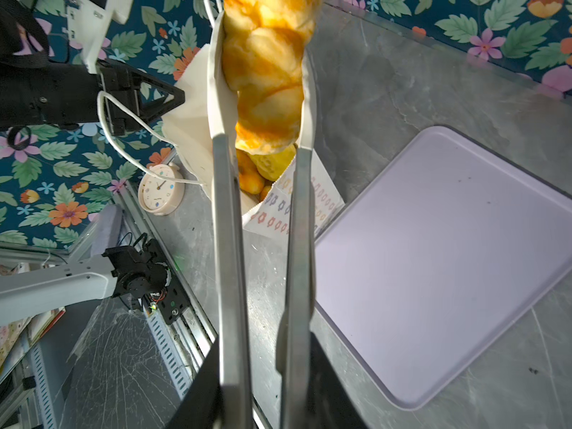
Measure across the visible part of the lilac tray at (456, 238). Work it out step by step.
Real size ≈ 38.2 cm
Edge pixels: (345, 342), (525, 173)
Size in pixels = √((525 - 345)² + (342 - 173)²) = 247 px
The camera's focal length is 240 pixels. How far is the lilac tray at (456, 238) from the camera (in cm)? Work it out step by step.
Depth = focal length × real size / size in pixels = 240 × 38.2 / 247 = 37.1 cm
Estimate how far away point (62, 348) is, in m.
0.649
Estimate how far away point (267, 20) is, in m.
0.119
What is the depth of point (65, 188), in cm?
63.8
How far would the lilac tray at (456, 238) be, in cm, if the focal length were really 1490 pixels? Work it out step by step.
Depth = focal length × real size / size in pixels = 1490 × 38.2 / 247 = 230.4 cm
